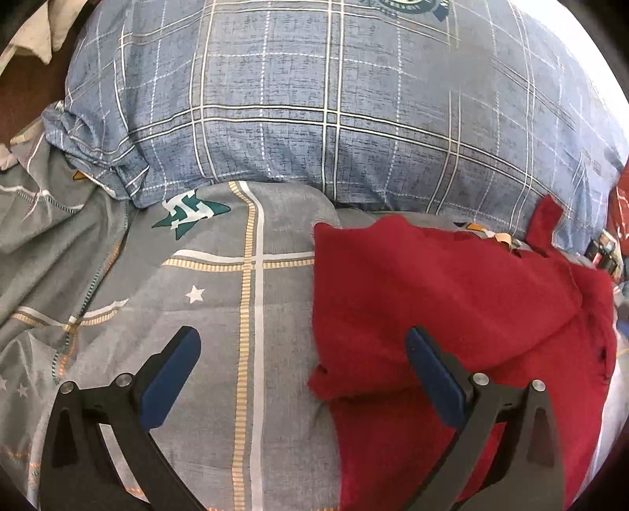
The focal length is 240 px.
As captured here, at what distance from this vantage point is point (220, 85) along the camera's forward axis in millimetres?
209

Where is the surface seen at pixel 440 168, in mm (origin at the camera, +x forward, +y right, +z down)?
(250, 169, -111)

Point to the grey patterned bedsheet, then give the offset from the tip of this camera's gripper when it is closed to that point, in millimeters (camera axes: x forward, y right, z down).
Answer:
[220, 299], offset (49, -64, -3)

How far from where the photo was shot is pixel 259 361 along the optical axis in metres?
0.15

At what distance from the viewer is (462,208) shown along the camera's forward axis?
0.28 m

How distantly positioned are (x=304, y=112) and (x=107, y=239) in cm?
27.1

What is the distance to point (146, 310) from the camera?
160 mm

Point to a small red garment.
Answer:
(452,299)

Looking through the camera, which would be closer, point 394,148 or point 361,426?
point 361,426

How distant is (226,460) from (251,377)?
58 mm

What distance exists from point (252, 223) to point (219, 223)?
3.3 cm

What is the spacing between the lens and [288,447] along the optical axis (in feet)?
0.36

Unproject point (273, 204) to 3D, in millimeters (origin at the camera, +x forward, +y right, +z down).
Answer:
(239, -30, -53)

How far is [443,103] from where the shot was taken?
21.1cm

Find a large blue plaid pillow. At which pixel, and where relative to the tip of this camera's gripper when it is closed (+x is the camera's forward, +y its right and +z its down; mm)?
(334,102), offset (91, 34, -202)

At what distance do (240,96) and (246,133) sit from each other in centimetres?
4.5

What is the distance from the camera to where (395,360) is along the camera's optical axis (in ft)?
0.40

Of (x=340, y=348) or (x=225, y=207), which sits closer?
(x=340, y=348)

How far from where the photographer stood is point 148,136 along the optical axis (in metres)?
0.23

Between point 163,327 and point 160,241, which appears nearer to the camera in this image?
point 163,327
